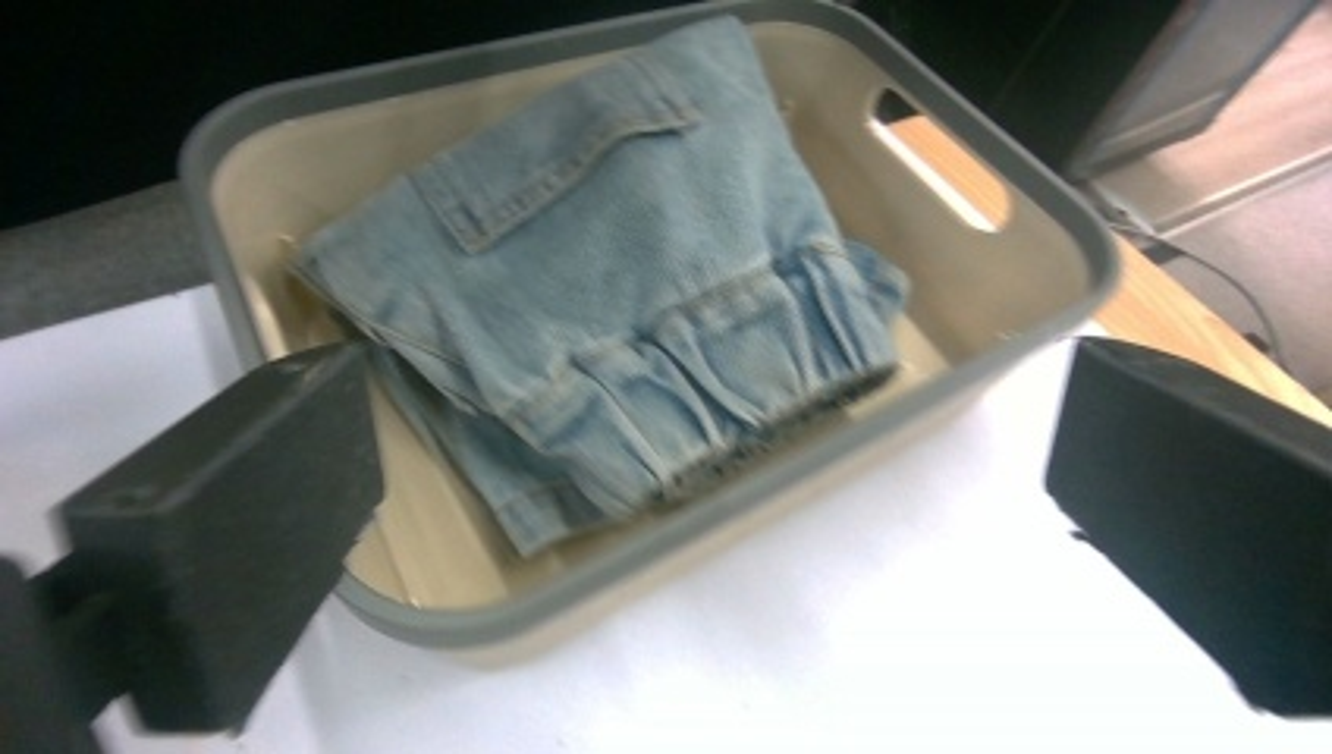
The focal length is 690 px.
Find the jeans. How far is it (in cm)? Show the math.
Location: (626, 306)
Endpoints: (408, 414), (809, 179)
Size in the image = √((809 - 408)² + (414 - 179)²) = 465 px
Actual size ≈ 16.7 cm
Depth = focal length · actual size / size in the image = 690 · 16.7 / 465 = 24.8 cm
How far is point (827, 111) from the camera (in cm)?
32.6
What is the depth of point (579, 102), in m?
0.25
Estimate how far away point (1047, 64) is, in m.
1.23
